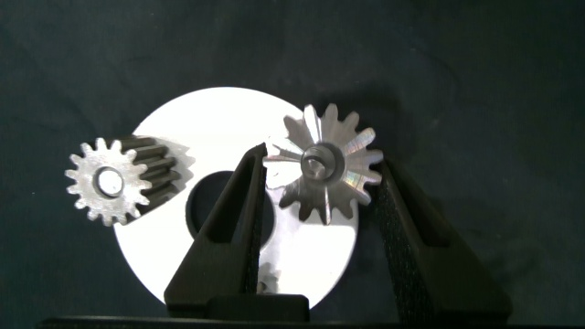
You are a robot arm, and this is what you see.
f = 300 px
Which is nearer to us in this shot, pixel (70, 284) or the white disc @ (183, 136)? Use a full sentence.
When pixel (70, 284) and the white disc @ (183, 136) are compared by distance to the camera, the closer is the white disc @ (183, 136).
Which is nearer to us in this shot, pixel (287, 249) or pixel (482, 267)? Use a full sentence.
When pixel (287, 249) and pixel (482, 267) are compared by distance to the camera, the closer is pixel (482, 267).
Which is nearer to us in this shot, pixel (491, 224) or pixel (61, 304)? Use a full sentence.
When pixel (491, 224) and pixel (61, 304) are compared by distance to the camera, the closer is pixel (491, 224).
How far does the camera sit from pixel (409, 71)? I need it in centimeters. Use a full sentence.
Seen from the camera, pixel (409, 71) lies at a depth of 15.2 centimeters.
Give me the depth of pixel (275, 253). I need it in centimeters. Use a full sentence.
The range from the camera to pixel (275, 253) is 16.0 centimeters.
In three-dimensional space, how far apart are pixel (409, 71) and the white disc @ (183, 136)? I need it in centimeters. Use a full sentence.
In the real scene, pixel (409, 71) and the white disc @ (183, 136) are separated by 12.2 centimeters, point to point.
